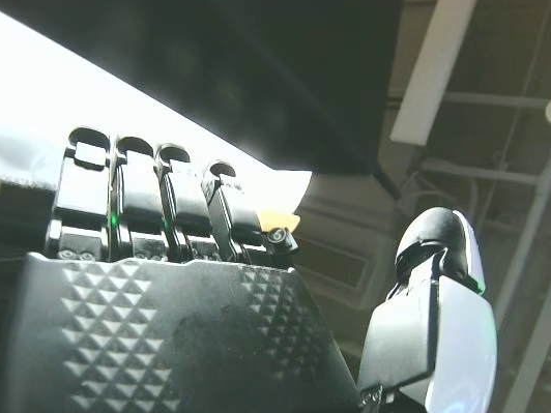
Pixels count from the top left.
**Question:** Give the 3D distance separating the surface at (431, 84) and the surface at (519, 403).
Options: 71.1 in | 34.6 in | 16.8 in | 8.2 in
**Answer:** 71.1 in

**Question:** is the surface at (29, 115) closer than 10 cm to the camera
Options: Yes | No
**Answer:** No

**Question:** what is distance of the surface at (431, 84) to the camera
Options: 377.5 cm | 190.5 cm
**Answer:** 190.5 cm

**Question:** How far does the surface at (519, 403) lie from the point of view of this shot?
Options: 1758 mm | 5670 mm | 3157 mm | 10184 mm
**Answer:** 1758 mm

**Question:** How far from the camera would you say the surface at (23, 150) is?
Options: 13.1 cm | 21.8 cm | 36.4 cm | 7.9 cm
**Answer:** 36.4 cm

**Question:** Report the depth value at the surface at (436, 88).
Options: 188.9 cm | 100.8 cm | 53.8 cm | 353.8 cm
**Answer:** 188.9 cm

